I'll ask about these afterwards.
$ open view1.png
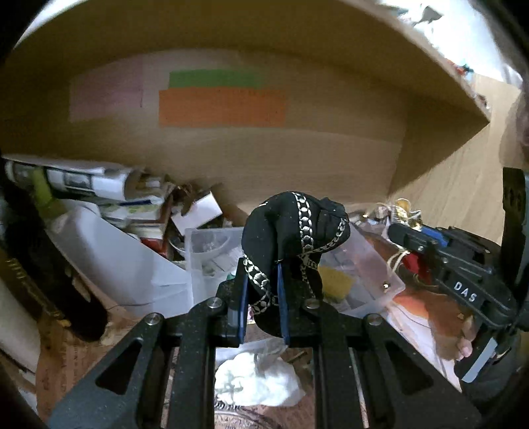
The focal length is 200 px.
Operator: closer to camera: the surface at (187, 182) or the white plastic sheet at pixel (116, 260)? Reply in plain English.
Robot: The white plastic sheet at pixel (116, 260), it seems.
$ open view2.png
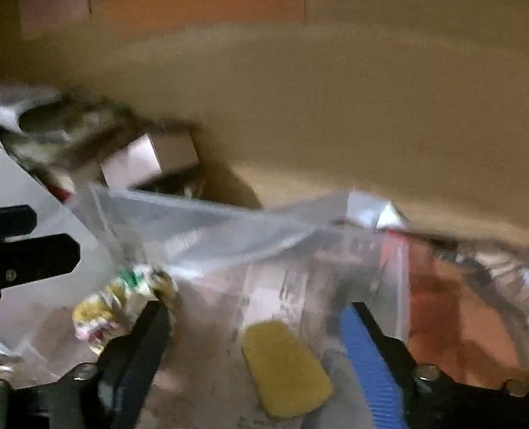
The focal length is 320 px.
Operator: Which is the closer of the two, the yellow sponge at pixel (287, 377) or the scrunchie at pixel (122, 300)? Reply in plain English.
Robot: Going with the yellow sponge.
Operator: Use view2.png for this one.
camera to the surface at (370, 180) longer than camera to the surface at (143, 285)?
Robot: Yes
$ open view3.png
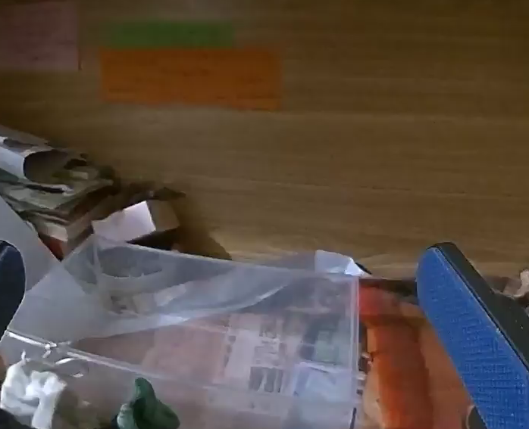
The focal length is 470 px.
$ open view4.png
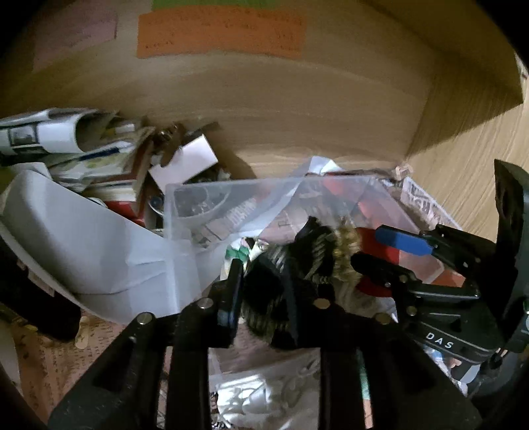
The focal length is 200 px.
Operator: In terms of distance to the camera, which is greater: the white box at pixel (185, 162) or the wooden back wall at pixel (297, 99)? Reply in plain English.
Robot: The wooden back wall is the more distant one.
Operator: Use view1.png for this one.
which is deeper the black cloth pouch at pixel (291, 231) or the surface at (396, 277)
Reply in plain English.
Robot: The surface at (396, 277), by depth.
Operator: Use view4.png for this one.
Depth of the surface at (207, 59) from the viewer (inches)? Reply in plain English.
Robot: The camera is 7.2 inches from the surface at (207, 59).
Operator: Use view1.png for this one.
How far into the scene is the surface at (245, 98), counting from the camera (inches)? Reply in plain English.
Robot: Maybe 10.9 inches.
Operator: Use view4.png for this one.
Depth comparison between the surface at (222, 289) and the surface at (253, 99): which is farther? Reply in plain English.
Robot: The surface at (253, 99), by depth.
